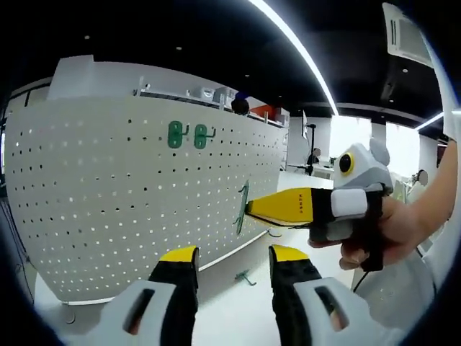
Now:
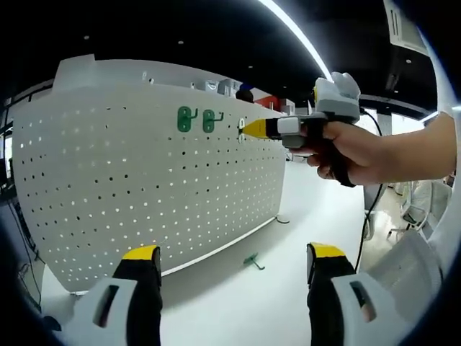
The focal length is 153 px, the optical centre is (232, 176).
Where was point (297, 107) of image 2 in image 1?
[292, 116]
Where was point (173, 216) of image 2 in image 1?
[163, 233]
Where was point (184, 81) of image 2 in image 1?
[180, 88]
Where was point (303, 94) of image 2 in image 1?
[298, 104]
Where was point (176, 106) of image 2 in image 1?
[168, 120]
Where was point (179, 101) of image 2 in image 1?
[171, 115]
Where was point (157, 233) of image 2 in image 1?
[147, 250]
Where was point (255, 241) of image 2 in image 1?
[246, 256]
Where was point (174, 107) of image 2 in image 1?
[165, 122]
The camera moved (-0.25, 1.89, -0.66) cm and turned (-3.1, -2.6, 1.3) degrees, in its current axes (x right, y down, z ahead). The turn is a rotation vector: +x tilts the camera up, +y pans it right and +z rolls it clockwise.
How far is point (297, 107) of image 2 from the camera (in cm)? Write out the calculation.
In image 1: (292, 116)
Lens distortion: too large to triangulate
Estimated depth ≈ 494.5 cm
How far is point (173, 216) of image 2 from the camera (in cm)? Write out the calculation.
In image 1: (163, 233)
Lens distortion: too large to triangulate
Estimated depth ≈ 26.4 cm
